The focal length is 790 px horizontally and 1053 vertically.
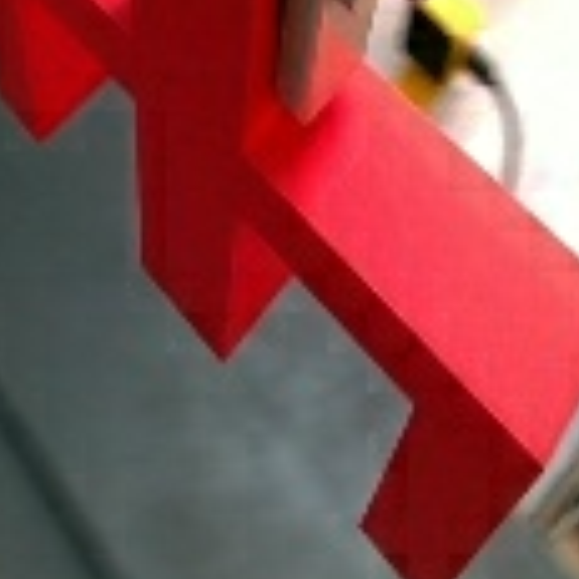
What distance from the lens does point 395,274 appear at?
0.138 m

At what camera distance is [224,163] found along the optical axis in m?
0.150

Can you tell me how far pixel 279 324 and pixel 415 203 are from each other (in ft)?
1.289

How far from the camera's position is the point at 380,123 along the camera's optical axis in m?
0.150

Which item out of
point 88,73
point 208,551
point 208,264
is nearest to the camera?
point 208,264

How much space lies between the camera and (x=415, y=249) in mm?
141

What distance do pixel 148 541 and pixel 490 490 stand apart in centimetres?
36.1

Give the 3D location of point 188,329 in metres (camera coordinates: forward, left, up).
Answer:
(0.528, 0.068, -0.020)

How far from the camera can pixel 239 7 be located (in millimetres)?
124

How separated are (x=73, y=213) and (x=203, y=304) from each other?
0.389 meters

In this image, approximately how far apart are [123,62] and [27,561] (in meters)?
0.331

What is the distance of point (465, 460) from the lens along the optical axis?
0.145m

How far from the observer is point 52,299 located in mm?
526

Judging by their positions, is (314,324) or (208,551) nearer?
(208,551)

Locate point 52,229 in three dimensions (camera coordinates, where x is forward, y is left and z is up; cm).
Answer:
(54.5, 16.8, 3.2)

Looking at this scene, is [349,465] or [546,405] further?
[349,465]

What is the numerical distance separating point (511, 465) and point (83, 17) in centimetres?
10.6

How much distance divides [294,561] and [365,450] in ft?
0.225

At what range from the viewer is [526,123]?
49.3 centimetres

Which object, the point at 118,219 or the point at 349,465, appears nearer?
the point at 349,465

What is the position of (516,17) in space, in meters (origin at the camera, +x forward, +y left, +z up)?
(0.500, -0.141, 0.128)

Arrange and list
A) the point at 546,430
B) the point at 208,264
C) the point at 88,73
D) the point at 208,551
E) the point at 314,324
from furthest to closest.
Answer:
the point at 314,324 > the point at 208,551 > the point at 88,73 > the point at 208,264 > the point at 546,430

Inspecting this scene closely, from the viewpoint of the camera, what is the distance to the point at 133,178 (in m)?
0.565
